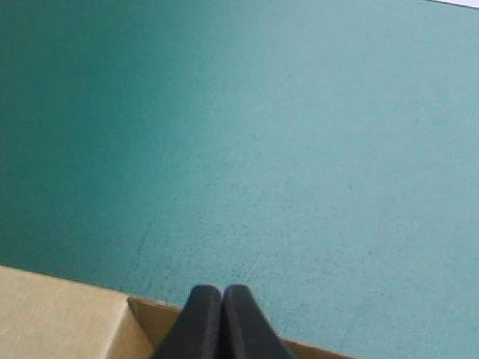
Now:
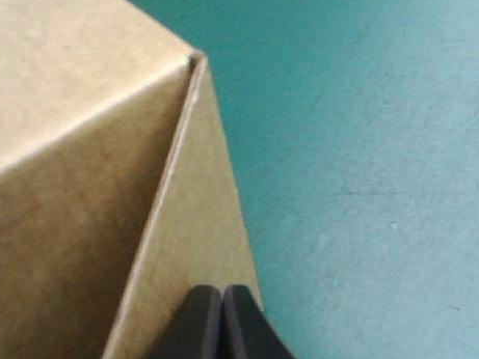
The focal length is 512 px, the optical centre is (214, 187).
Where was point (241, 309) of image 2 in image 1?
on the gripper
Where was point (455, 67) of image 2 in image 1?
[215, 263]
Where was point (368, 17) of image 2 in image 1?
[148, 226]
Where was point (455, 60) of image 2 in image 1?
[214, 257]
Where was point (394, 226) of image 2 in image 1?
out of view
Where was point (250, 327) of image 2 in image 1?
on the gripper
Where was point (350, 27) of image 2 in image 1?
[136, 236]
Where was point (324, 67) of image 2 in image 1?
[122, 274]
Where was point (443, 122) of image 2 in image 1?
hidden
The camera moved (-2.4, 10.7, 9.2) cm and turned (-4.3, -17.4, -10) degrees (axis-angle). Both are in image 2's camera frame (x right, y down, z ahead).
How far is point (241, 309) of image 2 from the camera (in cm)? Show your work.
Match in image 1: it moves with the camera, so can't triangulate
Depth by eye ≈ 10.4 cm
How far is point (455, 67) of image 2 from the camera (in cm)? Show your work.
Match in image 1: (215, 263)
Lens distortion: small
With the camera's turn undone = (215, 263) rotated by (4.3, 17.4, 10) degrees = (363, 239)
Parallax in y = 239 − 67 = 172 px
Pixels from centre = 239 − 187 = 52 px
Depth = (focal length × move down − pixels from centre × move ahead) ÷ parallax = (512 × 10.7 − 52 × 9.2) ÷ 172 = (5478.4 − 478.4) ÷ 172 = 5000 ÷ 172 = 29.1 cm
